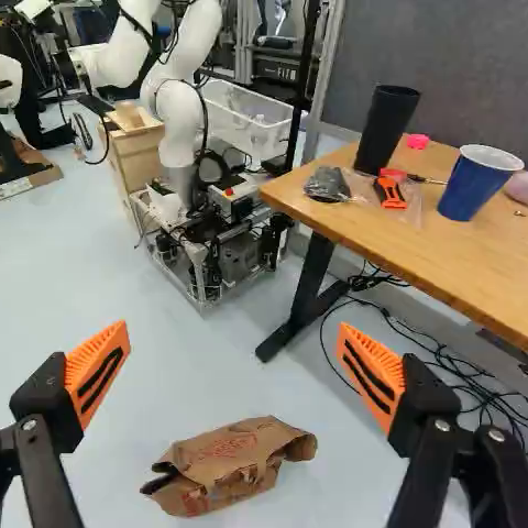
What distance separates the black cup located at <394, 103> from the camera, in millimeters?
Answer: It's roughly 486 millimeters from the lens.
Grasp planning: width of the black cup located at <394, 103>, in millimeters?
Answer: It's about 72 millimeters across.
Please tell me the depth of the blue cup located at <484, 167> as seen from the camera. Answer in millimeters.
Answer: 408 millimeters, roughly.
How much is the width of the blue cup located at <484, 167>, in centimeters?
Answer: 8.3 centimeters wide.
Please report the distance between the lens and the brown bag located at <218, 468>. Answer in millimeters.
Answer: That's 560 millimeters.
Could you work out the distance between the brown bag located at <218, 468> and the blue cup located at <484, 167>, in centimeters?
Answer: My estimate is 74.1 centimeters.
